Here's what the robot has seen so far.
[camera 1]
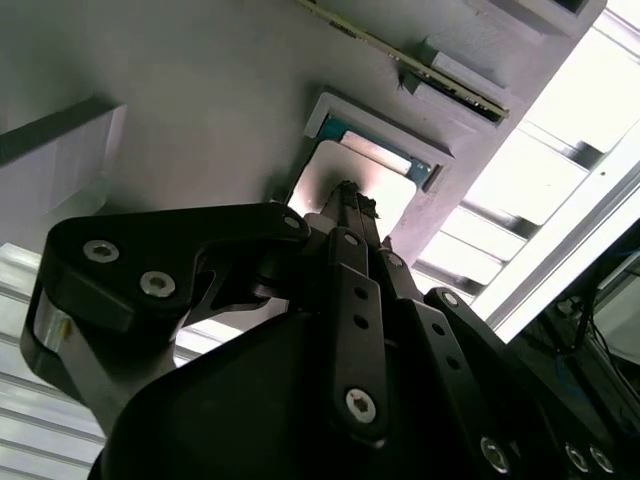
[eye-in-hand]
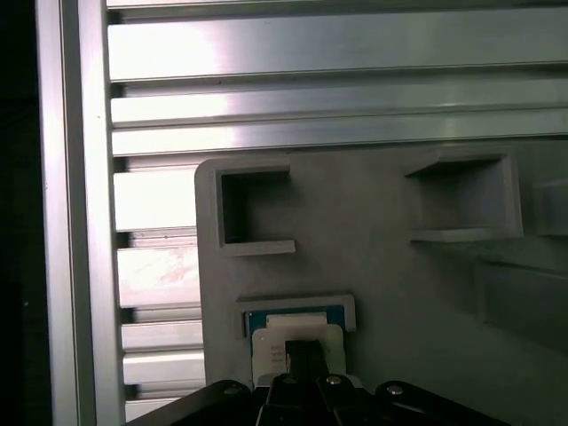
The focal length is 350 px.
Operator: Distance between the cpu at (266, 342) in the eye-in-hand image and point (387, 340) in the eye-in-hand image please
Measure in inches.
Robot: About 2.5 inches.
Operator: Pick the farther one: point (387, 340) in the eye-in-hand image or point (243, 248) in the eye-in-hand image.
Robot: Looks like point (387, 340) in the eye-in-hand image.
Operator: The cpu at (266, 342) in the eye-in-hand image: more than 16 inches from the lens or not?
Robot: no
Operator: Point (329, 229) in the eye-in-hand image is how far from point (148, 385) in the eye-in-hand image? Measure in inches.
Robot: That's roughly 5.0 inches.
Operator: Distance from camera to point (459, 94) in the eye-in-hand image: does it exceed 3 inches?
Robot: yes
